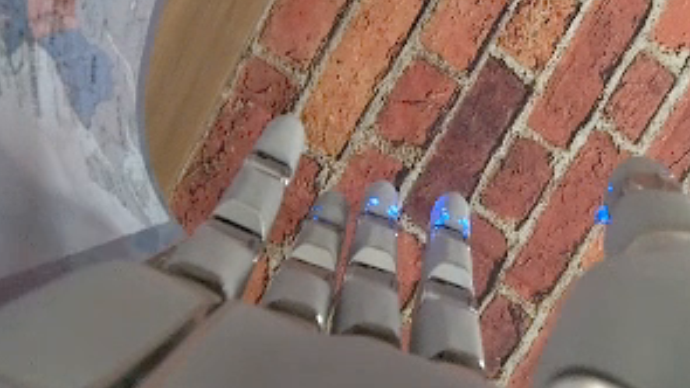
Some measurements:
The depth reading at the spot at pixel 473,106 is 52.9cm.
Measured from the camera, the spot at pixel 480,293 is 54.7cm away.
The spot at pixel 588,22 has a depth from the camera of 51.8cm.
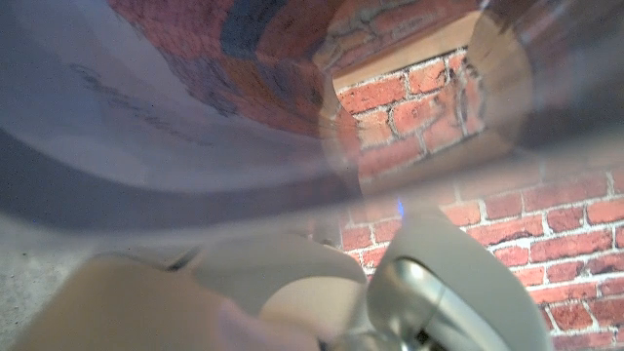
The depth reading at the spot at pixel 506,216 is 56.3cm.
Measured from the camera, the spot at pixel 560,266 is 57.4cm away.
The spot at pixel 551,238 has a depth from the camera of 56.2cm.
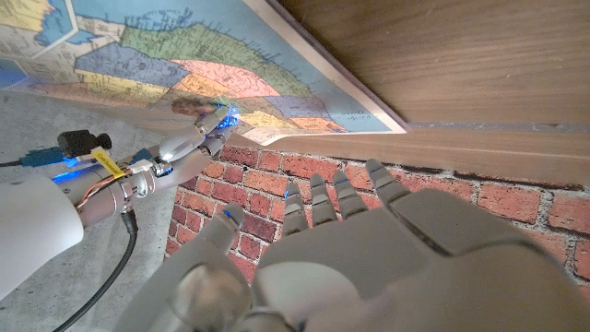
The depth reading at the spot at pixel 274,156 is 67.5cm.
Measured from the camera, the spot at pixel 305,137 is 43.1cm away.
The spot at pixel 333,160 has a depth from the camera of 57.3cm.
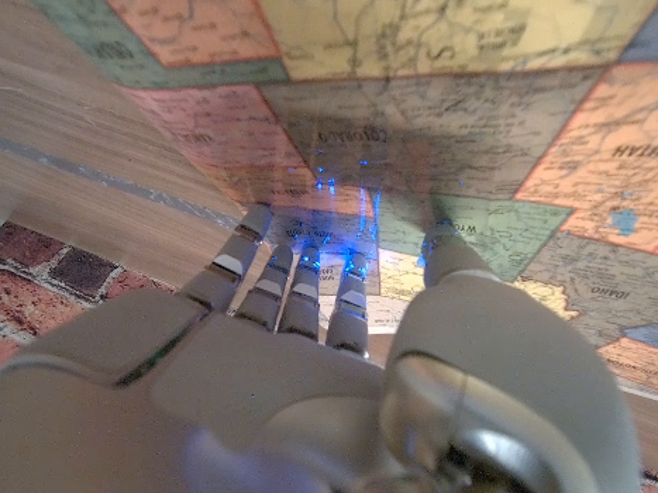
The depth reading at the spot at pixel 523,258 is 11.8cm.
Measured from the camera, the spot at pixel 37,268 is 45.9cm away.
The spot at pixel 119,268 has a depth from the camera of 47.0cm.
